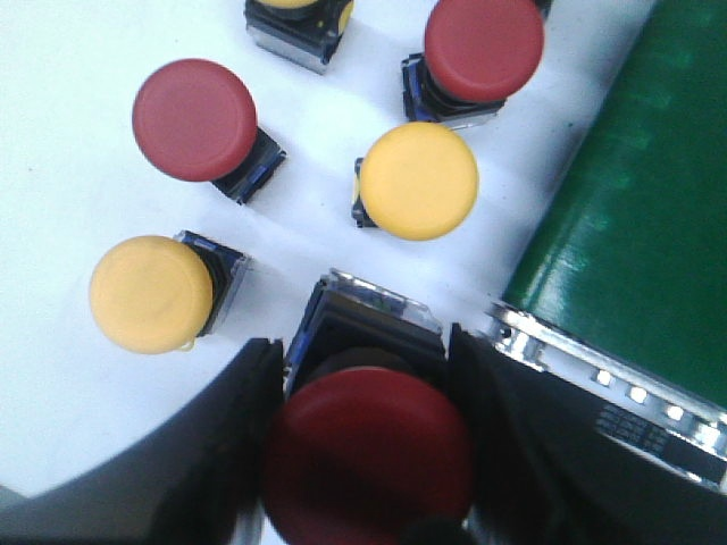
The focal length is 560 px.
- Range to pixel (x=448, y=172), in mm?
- Somewhere near 176 mm.
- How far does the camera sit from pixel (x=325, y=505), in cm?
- The depth is 9.5 cm.
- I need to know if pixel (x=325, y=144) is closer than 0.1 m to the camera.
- nope
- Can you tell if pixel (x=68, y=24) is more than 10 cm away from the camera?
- yep
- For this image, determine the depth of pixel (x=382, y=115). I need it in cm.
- 24.9 cm from the camera.
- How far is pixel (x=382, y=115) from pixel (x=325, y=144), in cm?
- Somewhere around 2.9 cm.
